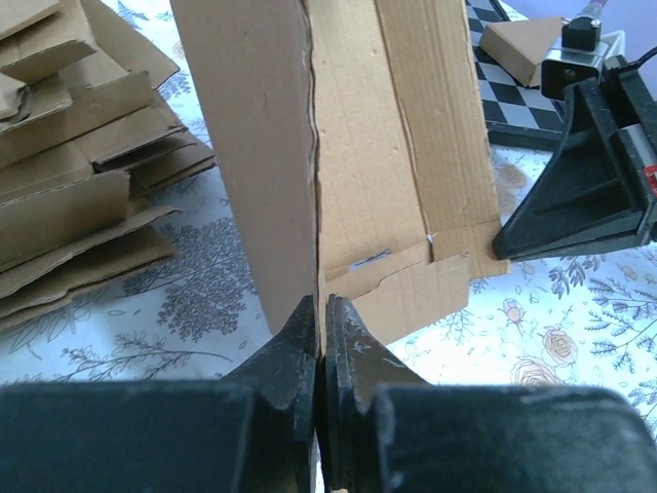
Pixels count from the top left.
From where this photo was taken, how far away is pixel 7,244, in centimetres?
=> 20.9 centimetres
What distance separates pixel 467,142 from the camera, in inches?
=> 9.6 inches
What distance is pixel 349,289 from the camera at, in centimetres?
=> 24.1 centimetres
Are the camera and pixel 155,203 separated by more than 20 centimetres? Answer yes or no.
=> Yes
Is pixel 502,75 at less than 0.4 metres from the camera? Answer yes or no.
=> No
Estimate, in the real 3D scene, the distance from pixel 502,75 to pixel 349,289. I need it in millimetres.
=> 371 millimetres
